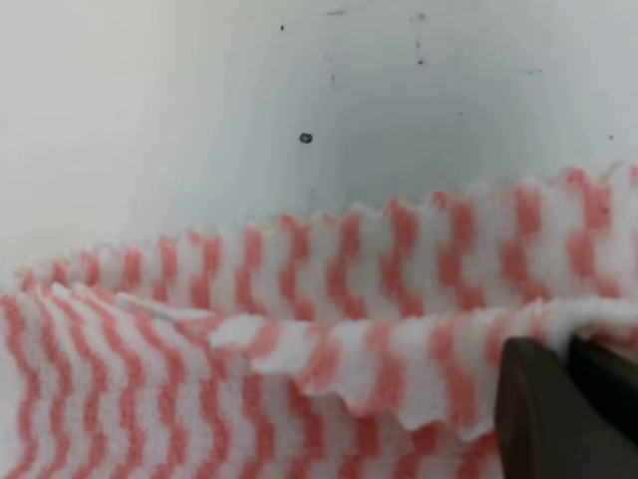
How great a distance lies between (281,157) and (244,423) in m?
0.076

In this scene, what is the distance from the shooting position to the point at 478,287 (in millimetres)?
140

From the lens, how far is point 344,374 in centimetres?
14.1

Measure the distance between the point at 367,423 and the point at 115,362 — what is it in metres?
0.074

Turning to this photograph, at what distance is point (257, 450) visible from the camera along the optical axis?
0.154 metres

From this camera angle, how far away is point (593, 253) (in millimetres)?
131

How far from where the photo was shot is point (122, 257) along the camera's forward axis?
184mm

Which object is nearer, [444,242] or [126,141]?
[444,242]

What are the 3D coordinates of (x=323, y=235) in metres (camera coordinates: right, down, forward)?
(0.004, -0.006, 0.158)

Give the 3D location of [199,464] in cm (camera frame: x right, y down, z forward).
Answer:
(-2.8, 5.4, 15.9)

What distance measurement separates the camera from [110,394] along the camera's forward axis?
171 millimetres

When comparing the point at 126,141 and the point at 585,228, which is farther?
the point at 126,141

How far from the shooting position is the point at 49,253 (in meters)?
0.204

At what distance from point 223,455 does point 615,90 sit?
0.439 ft

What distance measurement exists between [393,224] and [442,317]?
0.026 m

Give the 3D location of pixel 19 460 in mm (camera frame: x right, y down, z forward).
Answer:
(-87, 61, 184)

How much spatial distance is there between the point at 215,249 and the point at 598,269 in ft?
0.318

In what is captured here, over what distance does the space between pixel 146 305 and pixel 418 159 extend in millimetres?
86

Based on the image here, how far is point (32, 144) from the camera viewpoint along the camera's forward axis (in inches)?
8.51

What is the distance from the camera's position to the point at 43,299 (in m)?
0.184

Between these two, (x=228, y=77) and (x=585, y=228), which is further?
(x=228, y=77)
